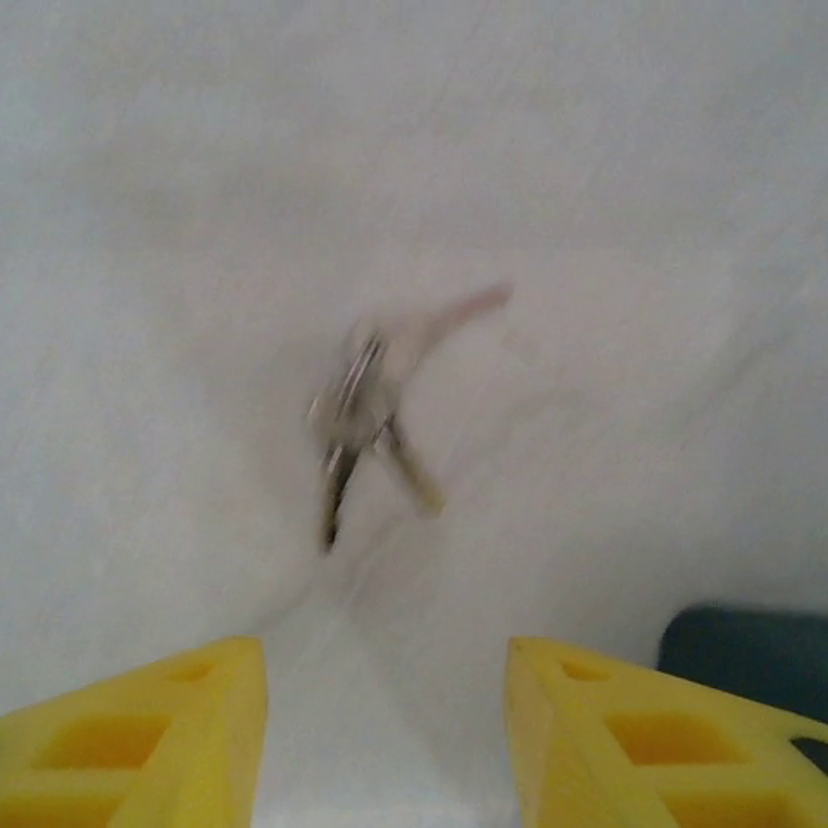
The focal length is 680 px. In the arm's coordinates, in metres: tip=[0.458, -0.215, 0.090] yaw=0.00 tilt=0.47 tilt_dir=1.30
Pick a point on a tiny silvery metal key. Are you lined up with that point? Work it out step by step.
Tiny silvery metal key: pixel (352, 414)
Going straight down, the gripper lands at: (346, 565)
Error right in the picture ≈ 0.001 m
Error up in the picture ≈ 0.035 m
Picture right, in the arm's axes = (cos(yaw), sin(yaw)) = (cos(0.00), sin(0.00)) = (1.000, 0.000)
Picture up, in the arm's axes = (-sin(yaw), cos(yaw)) = (0.000, 1.000)
Move = error right * picture right + error up * picture up = 0.001 * (1.000, 0.000) + 0.035 * (0.000, 1.000) = (0.001, 0.035) m
Target = tip + move = (0.458, -0.215) + (0.001, 0.035) = (0.459, -0.180) m
Length of the move = sqrt(0.001^2 + 0.035^2) = 0.035 m
Lined up (within 0.02 m)? 0.035 >= 0.02, so no
